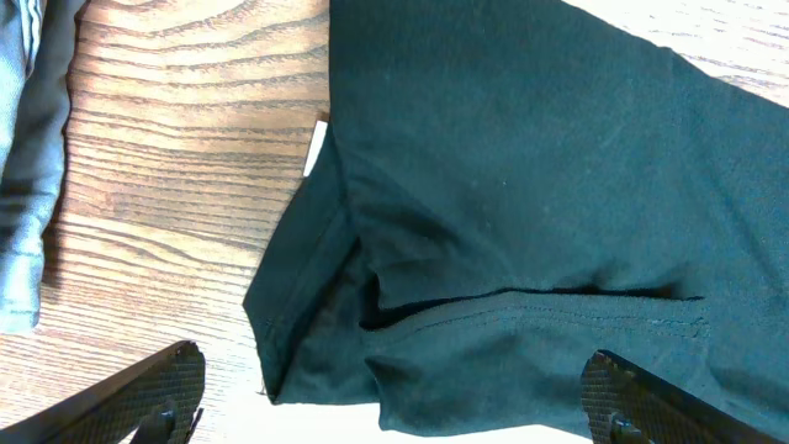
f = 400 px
is it lined up with the small white label seen at (322, 125) within 3.5 cm or not
A) Yes B) No
B

In which direction and by how much should the end effector translate sideways to align with the grey garment seen at (37, 38)?
A) right by 12.2 cm B) left by 12.2 cm
B

How far in front of the end effector tip, along its axis, is the black fabric seen at (535, 217)?
A) 17.6 cm B) 4.5 cm C) 2.3 cm D) 8.9 cm
D

How far does the camera sit from the grey garment seen at (37, 38)?
A) 13.6 cm B) 21.1 cm
A

How far does the hand need to go straight ahead to be even with the small white label seen at (322, 125)?
A) 10.9 cm B) 6.1 cm
A

Vertically, in the tool's frame, how far is it from the tool tip's line to the grey garment seen at (37, 38)?
A) down by 6.9 cm B) up by 6.9 cm
B

Work out how far left or right the black fabric seen at (535, 217) is from the claw.
A) left by 6.2 cm B) right by 6.2 cm
B

